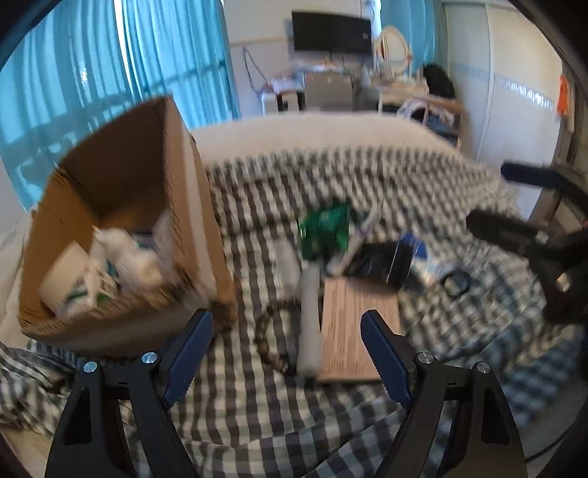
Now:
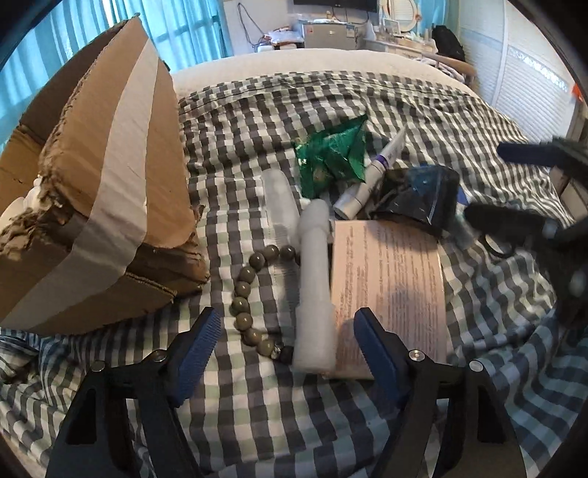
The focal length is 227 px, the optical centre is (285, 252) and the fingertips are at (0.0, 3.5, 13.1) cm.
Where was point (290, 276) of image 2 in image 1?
[294, 319]
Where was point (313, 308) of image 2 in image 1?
[310, 337]
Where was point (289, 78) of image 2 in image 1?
[293, 159]
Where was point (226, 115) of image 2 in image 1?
[245, 192]
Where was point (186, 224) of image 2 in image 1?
[229, 285]
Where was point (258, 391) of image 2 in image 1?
[273, 392]
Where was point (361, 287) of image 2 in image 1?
[342, 323]
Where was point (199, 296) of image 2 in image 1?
[230, 331]
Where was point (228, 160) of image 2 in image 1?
[246, 229]
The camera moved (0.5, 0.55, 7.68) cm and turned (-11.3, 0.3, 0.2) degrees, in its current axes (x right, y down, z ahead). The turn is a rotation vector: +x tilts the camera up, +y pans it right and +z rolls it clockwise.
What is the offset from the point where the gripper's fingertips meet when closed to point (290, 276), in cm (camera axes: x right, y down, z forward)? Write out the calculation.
Match in image 1: (294, 319)
Lens distortion: small
With the camera's turn undone = (294, 319) rotated by (11.3, -0.3, -0.2) degrees = (293, 272)
Shift in y = 272 − 276 = -4 px, too small to triangulate
Depth ≈ 15.8 cm
Right of the camera = (x − centre x) × depth / focal length = (290 − 285) × 15.8 / 227 = 0.3 cm
Down from the camera = (y − centre y) × depth / focal length = (276 − 252) × 15.8 / 227 = 1.7 cm
From the fingertips = (right, down, depth) − fingertips = (0.3, 1.7, 15.8) − (0.0, 3.5, 13.1) = (0.3, -1.8, 2.7) cm
Is that point where the fingertips would close? no
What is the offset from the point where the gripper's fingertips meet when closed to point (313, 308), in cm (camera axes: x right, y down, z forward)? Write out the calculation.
Match in image 1: (310, 337)
Lens distortion: too large to triangulate
Depth ≈ 11.6 cm
Right of the camera = (x − centre x) × depth / focal length = (313 − 285) × 11.6 / 227 = 1.4 cm
Down from the camera = (y − centre y) × depth / focal length = (308 − 252) × 11.6 / 227 = 2.9 cm
From the fingertips = (right, down, depth) − fingertips = (1.4, 2.9, 11.6) − (0.0, 3.5, 13.1) = (1.4, -0.6, -1.5) cm
Is that point where the fingertips would close? yes
